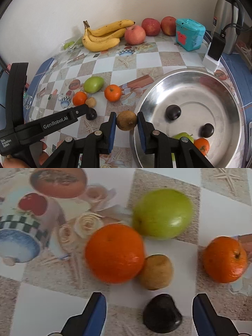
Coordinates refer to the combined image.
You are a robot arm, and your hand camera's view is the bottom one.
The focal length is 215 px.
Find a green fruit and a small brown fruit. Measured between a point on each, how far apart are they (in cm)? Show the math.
Green fruit: pixel (163, 213), depth ≈ 14.7 cm
Small brown fruit: pixel (156, 271), depth ≈ 14.2 cm
Offset in the image plane ≈ 4.0 cm
Depth offset = 14.7 − 14.2 = 0.5 cm
Distance = √(offset in the image plane² + depth offset²) = √(4.0² + 0.5²) = 4.0 cm
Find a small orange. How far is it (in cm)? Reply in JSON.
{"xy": [224, 259], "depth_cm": 15.2}
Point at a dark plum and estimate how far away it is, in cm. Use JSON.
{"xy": [162, 313], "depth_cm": 13.4}
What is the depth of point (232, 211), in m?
0.206
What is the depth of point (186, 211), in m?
0.156
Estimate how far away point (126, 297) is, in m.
0.151
